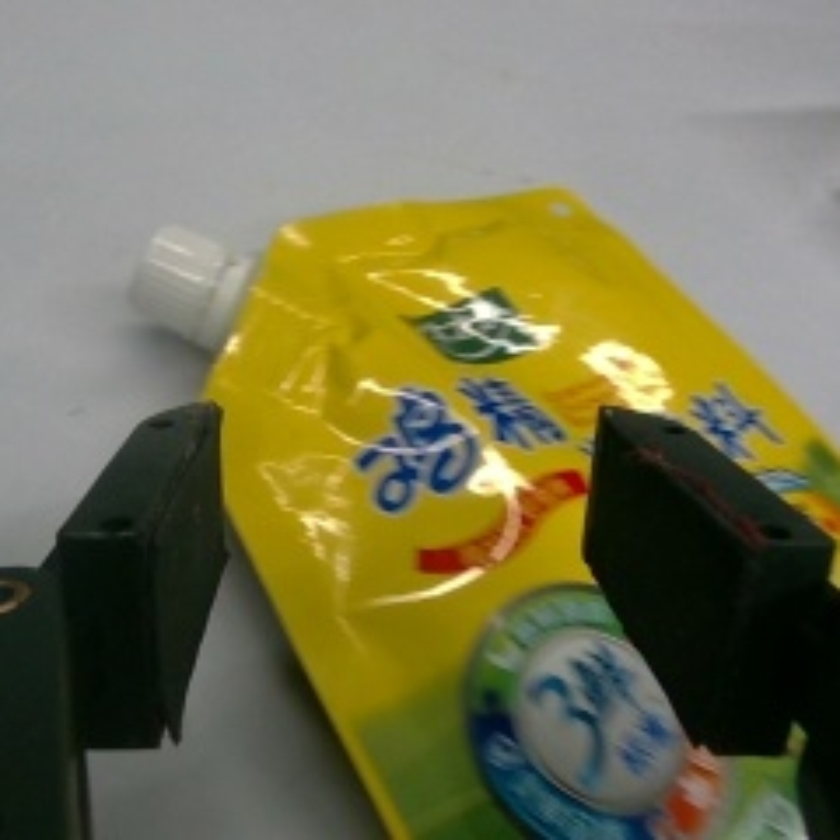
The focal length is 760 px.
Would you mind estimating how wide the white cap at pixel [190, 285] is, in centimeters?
2.1

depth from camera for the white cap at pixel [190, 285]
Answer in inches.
6.1

